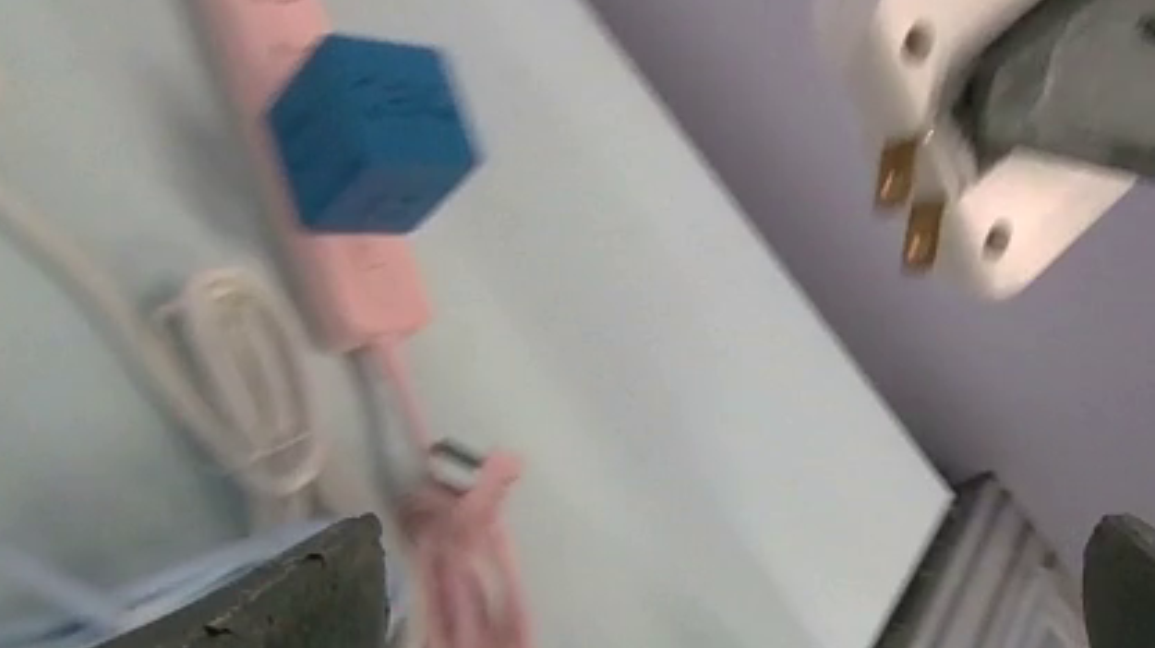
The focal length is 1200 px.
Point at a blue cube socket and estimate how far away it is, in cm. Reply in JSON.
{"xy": [372, 139], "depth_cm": 46.6}
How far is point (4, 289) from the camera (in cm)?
42.8
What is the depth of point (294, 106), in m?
0.49
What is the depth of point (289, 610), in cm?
11.7
